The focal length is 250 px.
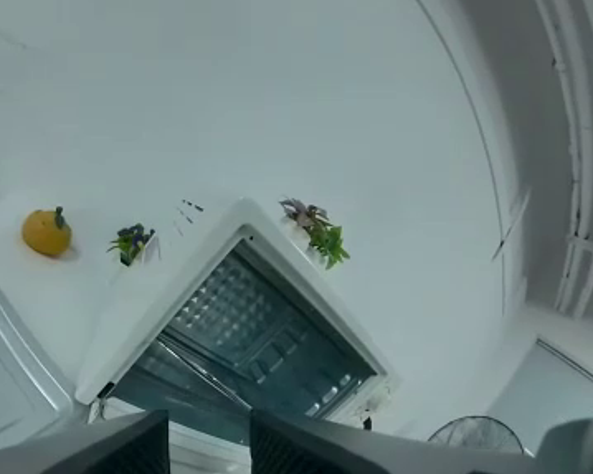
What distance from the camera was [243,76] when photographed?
565mm

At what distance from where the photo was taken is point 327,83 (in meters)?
0.686

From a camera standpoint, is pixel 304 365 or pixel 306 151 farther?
pixel 306 151

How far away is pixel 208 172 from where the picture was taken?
0.558 metres

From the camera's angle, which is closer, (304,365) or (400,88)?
(304,365)

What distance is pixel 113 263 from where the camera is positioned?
433 millimetres

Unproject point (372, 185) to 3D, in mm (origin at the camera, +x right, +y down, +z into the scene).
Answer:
(239, -161, 827)

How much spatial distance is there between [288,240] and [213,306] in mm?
318

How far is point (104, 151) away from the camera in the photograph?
16.82 inches

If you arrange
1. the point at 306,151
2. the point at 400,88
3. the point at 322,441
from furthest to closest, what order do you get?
the point at 400,88 → the point at 306,151 → the point at 322,441

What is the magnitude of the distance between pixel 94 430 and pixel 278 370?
456mm

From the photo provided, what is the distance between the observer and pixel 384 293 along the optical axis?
0.967m

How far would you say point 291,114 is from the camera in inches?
25.39

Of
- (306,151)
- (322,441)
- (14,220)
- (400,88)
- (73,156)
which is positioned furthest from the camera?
(400,88)

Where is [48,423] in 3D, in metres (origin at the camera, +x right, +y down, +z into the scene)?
(-0.207, 0.160, 0.105)

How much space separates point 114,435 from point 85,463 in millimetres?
22

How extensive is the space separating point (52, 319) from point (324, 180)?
0.700 m

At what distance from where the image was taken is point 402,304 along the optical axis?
1.046m

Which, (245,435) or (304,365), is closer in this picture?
(245,435)

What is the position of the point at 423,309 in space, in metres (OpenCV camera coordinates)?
(0.601, 0.307, 1.145)

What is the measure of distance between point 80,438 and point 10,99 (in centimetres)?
68.5

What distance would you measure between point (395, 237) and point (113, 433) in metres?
0.974

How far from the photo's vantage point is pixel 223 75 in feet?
1.773
